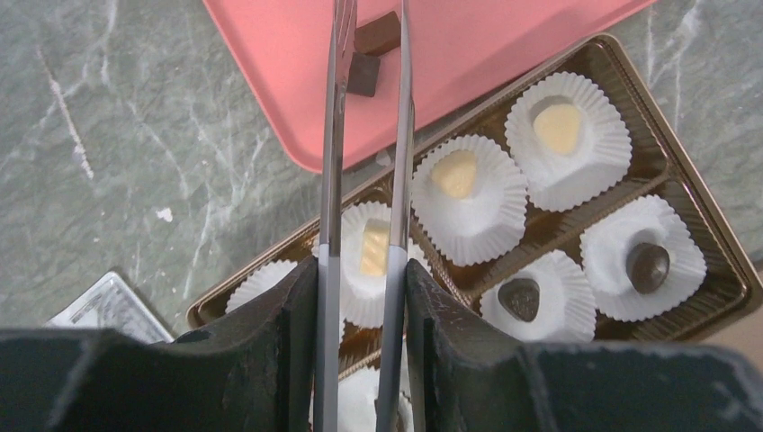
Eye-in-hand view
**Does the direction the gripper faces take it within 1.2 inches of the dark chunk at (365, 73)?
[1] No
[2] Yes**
2

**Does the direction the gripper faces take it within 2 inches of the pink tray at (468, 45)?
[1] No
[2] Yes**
1

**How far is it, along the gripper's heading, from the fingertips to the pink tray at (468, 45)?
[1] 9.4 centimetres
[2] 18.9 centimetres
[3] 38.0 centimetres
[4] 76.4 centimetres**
2

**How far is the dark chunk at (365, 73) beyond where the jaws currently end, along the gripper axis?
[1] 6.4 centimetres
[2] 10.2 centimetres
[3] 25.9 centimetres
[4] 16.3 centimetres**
4

